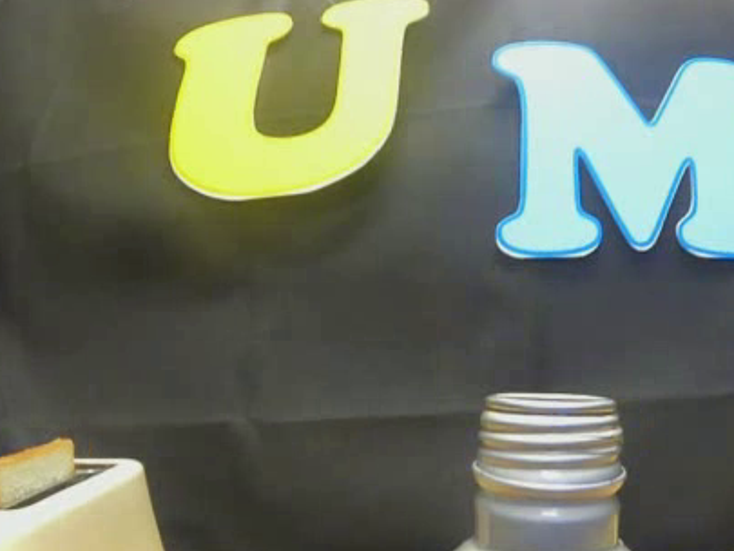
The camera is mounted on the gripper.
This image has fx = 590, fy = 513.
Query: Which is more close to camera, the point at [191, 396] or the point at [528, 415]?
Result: The point at [528, 415].
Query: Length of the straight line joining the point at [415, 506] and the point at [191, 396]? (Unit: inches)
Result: 10.8 inches.
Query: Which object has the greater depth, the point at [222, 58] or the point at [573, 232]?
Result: The point at [222, 58].
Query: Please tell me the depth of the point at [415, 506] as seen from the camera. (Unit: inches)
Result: 21.7 inches.
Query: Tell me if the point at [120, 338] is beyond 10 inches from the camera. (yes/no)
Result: Yes.
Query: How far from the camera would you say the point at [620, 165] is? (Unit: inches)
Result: 22.6 inches.
